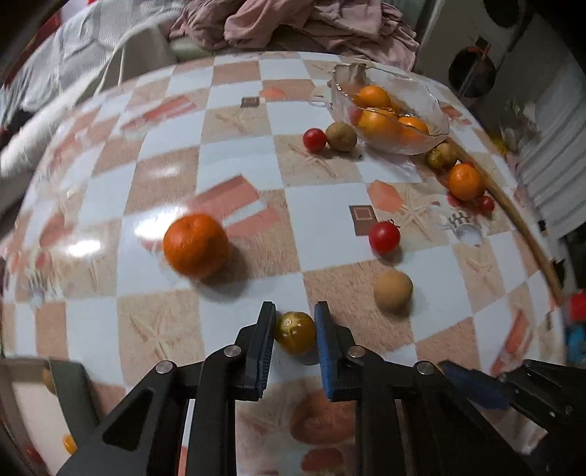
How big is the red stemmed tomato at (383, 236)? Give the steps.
Physical span ≈ 2.0 cm
Edges: (377, 223), (391, 251)
Span in the image = sqrt((391 - 377)^2 + (251 - 223)^2) = 31 px
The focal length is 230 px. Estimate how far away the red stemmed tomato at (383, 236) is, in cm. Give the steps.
Distance = focal length * physical span / span in the image = 230 * 2.0 / 31 = 14.8 cm
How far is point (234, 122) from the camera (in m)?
0.187
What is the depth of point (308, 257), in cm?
14.3
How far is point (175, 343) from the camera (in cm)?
11.4
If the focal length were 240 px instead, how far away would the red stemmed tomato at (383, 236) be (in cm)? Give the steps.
Distance = focal length * physical span / span in the image = 240 * 2.0 / 31 = 15.5 cm
